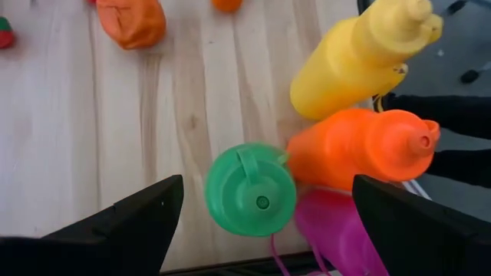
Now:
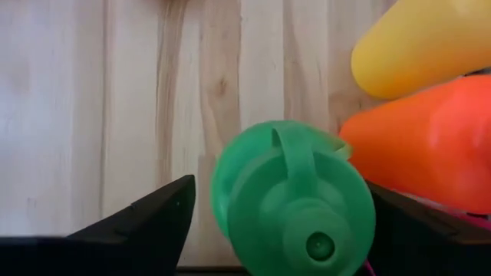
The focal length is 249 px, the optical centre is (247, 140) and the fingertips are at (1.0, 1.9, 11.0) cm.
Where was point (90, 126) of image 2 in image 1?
[85, 160]
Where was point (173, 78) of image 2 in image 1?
[154, 116]
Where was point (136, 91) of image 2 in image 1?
[124, 129]
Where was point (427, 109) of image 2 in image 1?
[325, 130]
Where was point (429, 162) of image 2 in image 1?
[326, 164]
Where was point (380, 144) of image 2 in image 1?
[306, 154]
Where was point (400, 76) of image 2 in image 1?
[319, 105]
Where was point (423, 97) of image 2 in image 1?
[325, 122]
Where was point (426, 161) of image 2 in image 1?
[325, 163]
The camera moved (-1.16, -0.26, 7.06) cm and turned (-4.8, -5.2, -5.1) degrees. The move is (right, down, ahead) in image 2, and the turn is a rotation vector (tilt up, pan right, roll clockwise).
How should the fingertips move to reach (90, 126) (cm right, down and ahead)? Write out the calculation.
In image 1: (85, 160)
Lens distortion: small
Without the rotation = (85, 160) rotated by (4.8, 5.2, 5.1) degrees = (115, 126)
Disparity in x = 115 − 90 = 25 px
Pixels from centre = 115 − 247 = -132 px
Depth = (focal length × move right − pixels from centre × move ahead) ÷ disparity = (249 × (-1.16) − (-132) × 7.06) ÷ 25 = (-288.84 − (-931.92)) ÷ 25 = 643.08 ÷ 25 = 25.7 cm
Right of the camera ≈ -16.4 cm
Down from the camera ≈ -1.5 cm
From the fingertips = (right, down, depth) − fingertips = (-16.4, -1.5, 25.7) − (1.0, 1.9, 11.0) = (-17.4, -3.4, 14.7) cm
Between the fingers? no
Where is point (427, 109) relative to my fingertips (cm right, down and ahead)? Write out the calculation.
In image 1: (325, 130)
Lens distortion: small
Without the rotation = (325, 130) rotated by (4.8, 5.2, 5.1) degrees = (353, 117)
Disparity in x = 353 − 427 = -74 px
Pixels from centre = 353 − 247 = 106 px
Depth = (focal length × move right − pixels from centre × move ahead) ÷ disparity = (249 × (-1.16) − 106 × 7.06) ÷ (-74) = (-288.84 − 748.36) ÷ (-74) = -1037.2 ÷ (-74) = 14.0 cm
Right of the camera = (x − centre x) × depth ÷ focal length = (427 − 247) × 14.0 ÷ 249 = 10.1 cm
Down from the camera = (y − centre y) × depth ÷ focal length = (109 − 140) × 14.0 ÷ 249 = -1.7 cm
From the fingertips = (right, down, depth) − fingertips = (10.1, -1.7, 14.0) − (1.0, 1.9, 11.0) = (9.1, -3.6, 3.0) cm
Between the fingers? no
